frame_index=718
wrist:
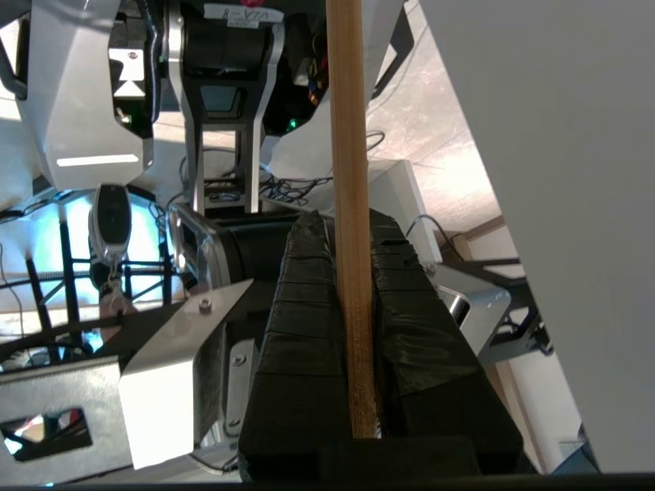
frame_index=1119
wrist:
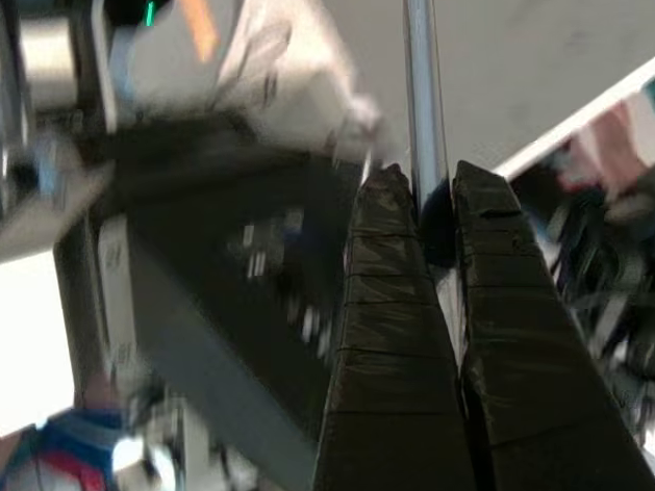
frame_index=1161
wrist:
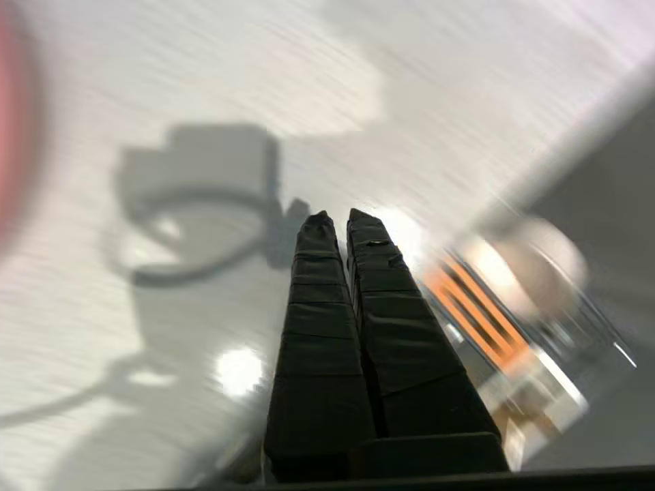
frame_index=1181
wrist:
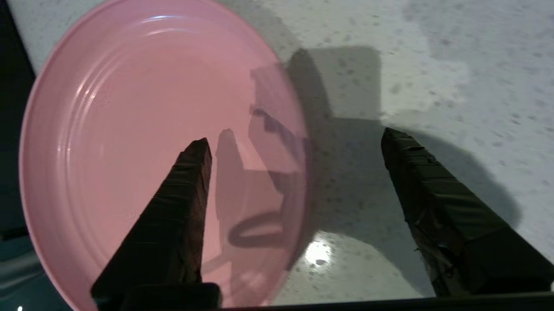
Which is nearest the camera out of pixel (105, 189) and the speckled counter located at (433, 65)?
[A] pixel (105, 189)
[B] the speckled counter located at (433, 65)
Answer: B
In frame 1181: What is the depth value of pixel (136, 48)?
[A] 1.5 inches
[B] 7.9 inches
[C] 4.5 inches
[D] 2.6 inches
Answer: B
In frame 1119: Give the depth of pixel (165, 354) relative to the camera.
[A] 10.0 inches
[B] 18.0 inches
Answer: B
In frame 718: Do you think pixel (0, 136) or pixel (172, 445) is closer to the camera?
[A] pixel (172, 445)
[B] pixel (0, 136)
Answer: A
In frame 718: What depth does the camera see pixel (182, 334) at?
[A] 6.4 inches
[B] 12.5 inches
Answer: B
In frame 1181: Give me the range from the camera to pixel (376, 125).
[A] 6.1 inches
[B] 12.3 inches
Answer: A
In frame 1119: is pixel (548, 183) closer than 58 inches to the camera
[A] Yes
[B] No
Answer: A
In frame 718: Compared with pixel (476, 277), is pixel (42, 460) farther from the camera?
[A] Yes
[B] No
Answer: B
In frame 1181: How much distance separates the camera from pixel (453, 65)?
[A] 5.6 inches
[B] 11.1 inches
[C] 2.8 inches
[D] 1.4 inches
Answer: A
